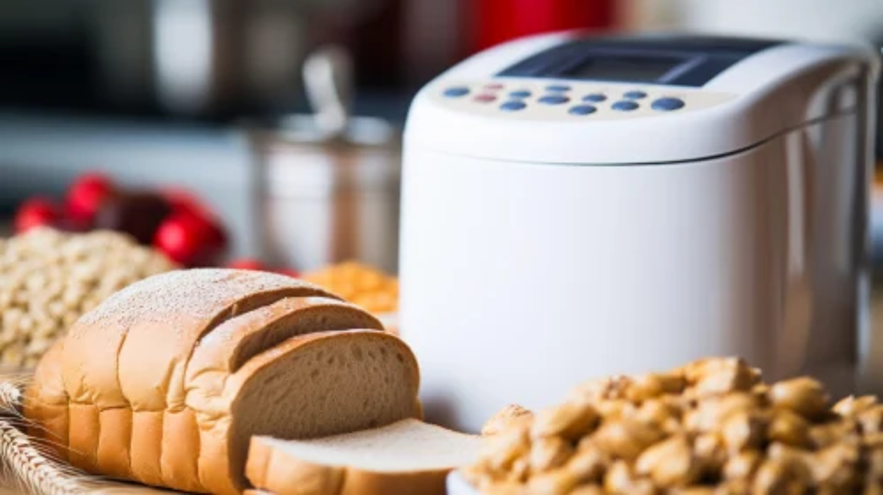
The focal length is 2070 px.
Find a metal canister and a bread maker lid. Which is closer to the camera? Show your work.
Metal canister: at (328, 179), depth ≈ 172.6 cm
Bread maker lid: at (636, 96), depth ≈ 124.7 cm
Comparison: 124.7 < 172.6
Closer to the camera: bread maker lid
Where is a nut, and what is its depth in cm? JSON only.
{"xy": [719, 411], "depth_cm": 102.6}
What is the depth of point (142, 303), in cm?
123.1
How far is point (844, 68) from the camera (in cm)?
131.9
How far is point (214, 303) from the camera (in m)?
1.207
